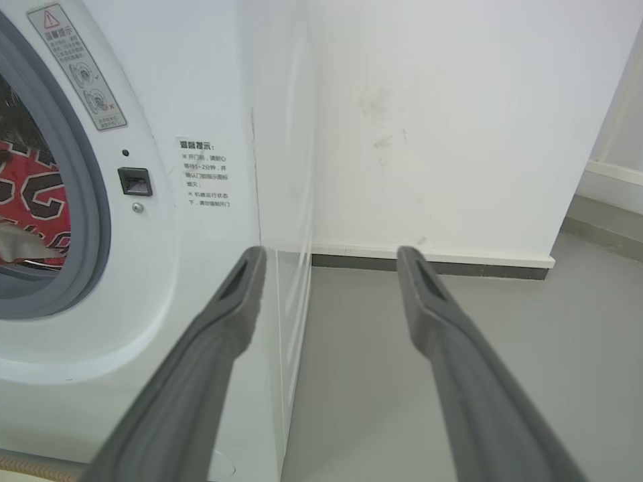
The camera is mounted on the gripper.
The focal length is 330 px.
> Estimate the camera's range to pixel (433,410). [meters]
Close to 0.603 meters.
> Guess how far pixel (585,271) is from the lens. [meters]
Roughly 0.980 meters.
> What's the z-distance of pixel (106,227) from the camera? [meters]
Maybe 0.283 meters.
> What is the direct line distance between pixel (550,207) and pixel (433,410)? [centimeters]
Approximately 60.4 centimeters.
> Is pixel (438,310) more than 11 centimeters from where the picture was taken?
No
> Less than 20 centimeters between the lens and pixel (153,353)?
No
